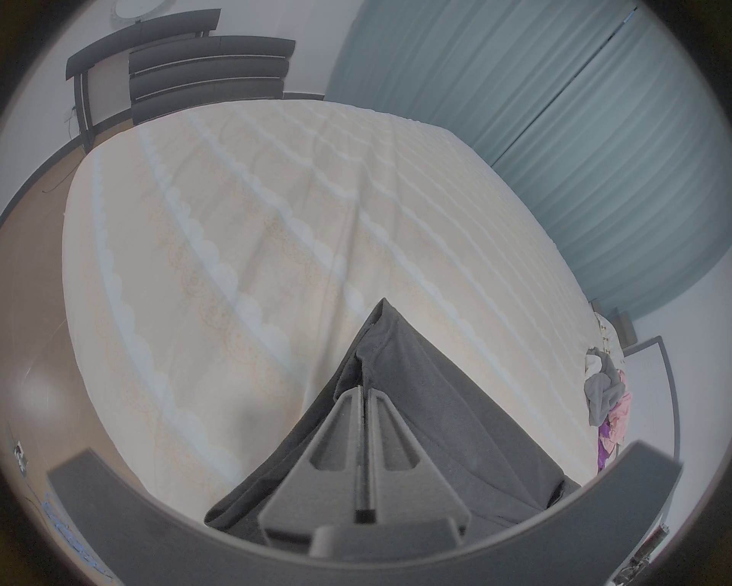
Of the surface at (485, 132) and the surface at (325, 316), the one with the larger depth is the surface at (485, 132).
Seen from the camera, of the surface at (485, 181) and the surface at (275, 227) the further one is the surface at (485, 181).
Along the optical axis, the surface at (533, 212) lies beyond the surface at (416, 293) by 84 centimetres.
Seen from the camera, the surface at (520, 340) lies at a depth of 24 centimetres.
